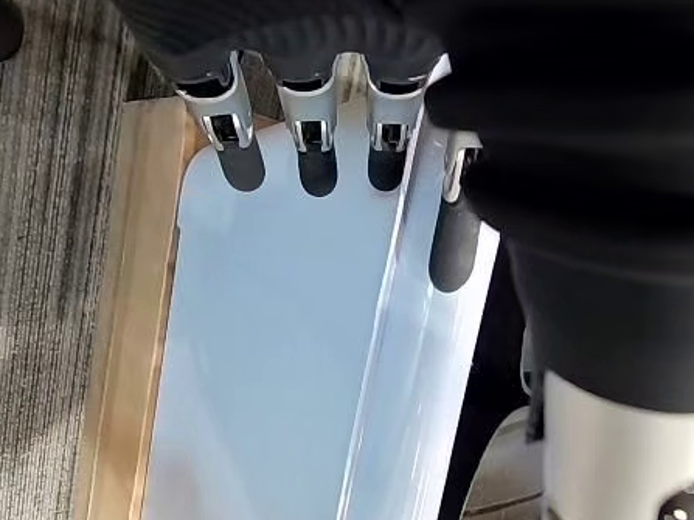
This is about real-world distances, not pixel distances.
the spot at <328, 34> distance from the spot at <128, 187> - 55.2 centimeters
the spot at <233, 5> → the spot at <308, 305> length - 18.1 centimeters
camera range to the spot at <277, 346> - 27.1 centimeters
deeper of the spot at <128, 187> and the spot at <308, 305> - the spot at <128, 187>
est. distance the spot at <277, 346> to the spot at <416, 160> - 14.6 centimeters
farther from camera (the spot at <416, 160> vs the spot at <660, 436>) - the spot at <416, 160>
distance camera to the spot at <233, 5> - 7.6 centimeters
